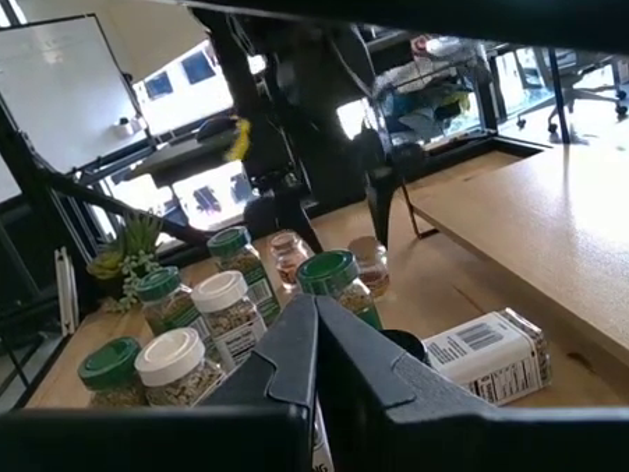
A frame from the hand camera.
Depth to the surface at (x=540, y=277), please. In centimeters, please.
33.6
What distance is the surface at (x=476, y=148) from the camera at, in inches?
31.0
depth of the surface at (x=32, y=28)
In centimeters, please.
187.3
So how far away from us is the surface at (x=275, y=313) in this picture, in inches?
19.8
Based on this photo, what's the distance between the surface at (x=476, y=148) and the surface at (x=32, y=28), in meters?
2.033
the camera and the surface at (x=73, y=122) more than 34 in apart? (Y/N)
Y.
